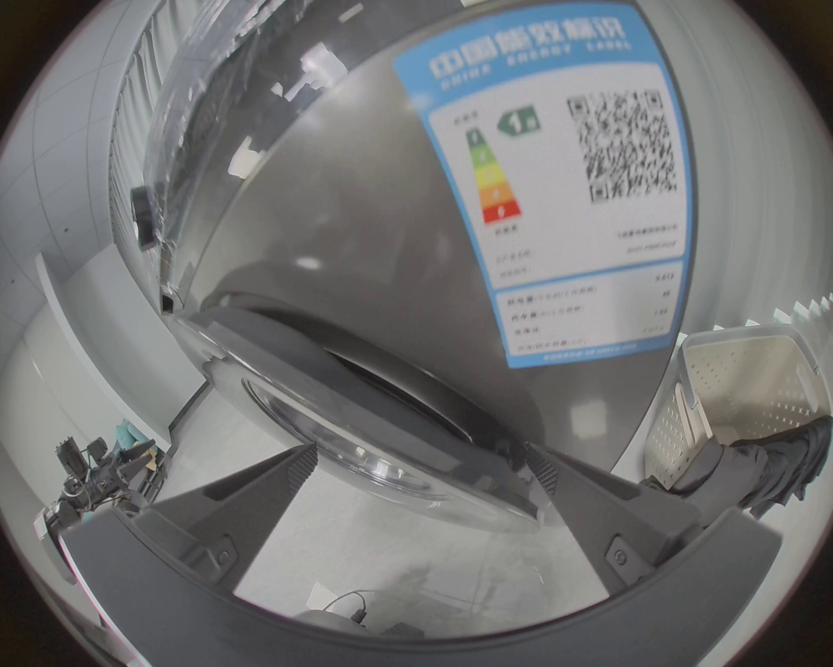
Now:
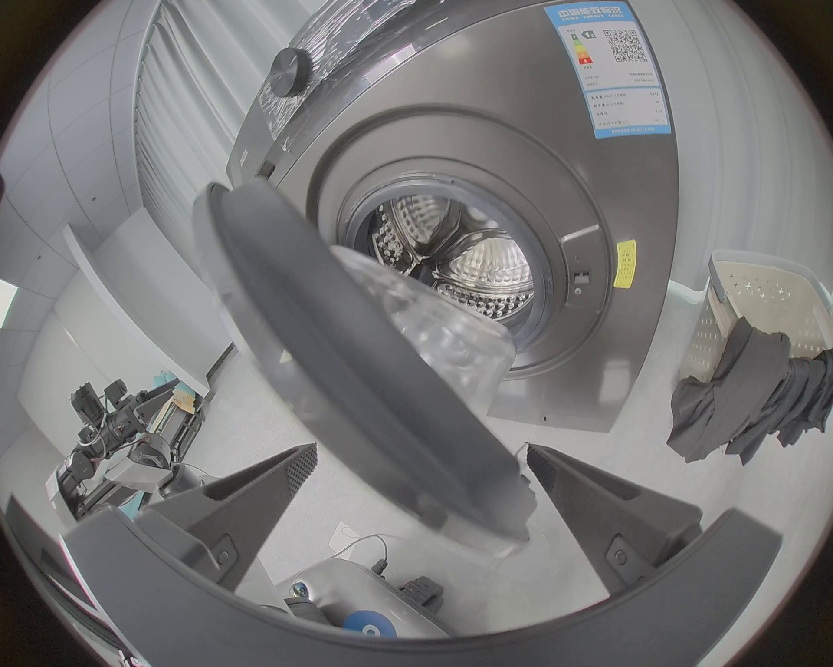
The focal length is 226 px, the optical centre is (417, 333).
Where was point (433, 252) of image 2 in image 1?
hidden
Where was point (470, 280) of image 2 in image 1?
hidden
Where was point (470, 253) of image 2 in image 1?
hidden
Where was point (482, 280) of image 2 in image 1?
hidden
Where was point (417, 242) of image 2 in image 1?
hidden
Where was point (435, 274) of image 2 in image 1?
hidden
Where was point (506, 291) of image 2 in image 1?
hidden
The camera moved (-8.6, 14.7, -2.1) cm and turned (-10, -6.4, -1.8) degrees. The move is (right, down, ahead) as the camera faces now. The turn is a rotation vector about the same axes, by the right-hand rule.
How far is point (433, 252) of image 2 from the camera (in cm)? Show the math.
Match in image 1: hidden, so can't triangulate
Depth ≈ 63.0 cm
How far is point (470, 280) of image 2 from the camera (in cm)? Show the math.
Match in image 1: hidden, so can't triangulate
Depth ≈ 57.9 cm
